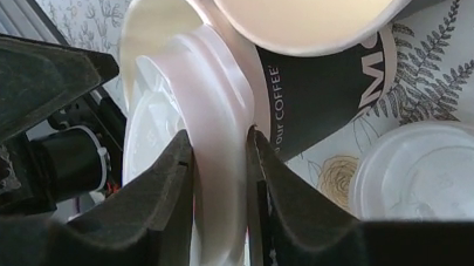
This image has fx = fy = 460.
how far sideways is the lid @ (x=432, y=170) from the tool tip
Close to 9.8 centimeters to the right.
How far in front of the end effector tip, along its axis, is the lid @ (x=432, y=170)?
2.5 centimeters ahead.
